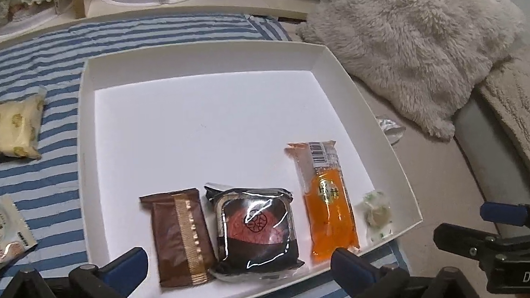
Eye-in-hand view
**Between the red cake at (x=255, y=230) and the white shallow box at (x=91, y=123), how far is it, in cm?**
20.3

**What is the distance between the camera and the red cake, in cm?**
23.3

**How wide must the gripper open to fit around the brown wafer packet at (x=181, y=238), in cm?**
4.9

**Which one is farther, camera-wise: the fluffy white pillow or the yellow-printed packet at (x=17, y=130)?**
fluffy white pillow

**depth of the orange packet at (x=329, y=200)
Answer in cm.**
26.5

